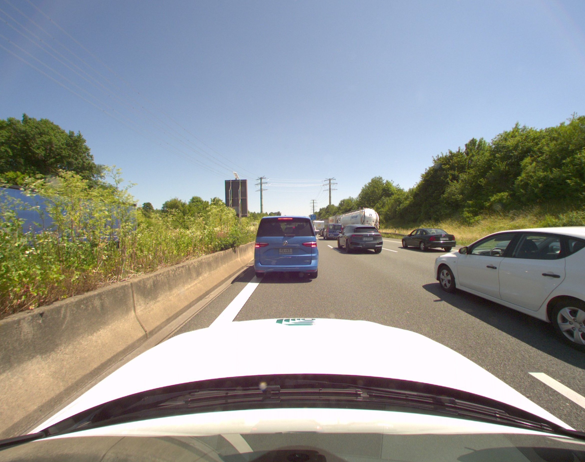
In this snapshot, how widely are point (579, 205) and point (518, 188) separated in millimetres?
6012

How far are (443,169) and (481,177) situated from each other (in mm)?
5520

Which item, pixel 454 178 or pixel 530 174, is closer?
pixel 530 174

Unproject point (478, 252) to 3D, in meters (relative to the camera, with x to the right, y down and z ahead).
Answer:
(3.58, 0.42, 4.67)

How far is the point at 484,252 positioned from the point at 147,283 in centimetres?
594

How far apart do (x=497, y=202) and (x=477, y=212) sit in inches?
90.7

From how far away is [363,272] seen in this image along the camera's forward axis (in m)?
8.03

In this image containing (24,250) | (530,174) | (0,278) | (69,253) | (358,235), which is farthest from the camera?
(530,174)

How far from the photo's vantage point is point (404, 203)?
43749mm

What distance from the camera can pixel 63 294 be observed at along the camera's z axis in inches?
105

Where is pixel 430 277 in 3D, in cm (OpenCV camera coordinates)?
(400, 134, 706)

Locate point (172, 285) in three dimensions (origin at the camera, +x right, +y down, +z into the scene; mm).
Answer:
(-2253, 1013, 4580)

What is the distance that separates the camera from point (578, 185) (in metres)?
18.2

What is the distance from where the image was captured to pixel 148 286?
12.7ft

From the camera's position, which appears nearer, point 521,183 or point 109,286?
point 109,286

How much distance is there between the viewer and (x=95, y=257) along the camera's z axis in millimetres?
3542

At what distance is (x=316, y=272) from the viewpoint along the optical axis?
279 inches

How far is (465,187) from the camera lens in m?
32.0

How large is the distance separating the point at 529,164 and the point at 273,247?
101 ft

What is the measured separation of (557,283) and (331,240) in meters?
25.5

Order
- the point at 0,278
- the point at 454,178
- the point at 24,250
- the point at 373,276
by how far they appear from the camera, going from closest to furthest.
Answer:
the point at 0,278 → the point at 24,250 → the point at 373,276 → the point at 454,178

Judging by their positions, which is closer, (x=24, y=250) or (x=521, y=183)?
(x=24, y=250)

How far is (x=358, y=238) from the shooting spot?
1347 centimetres
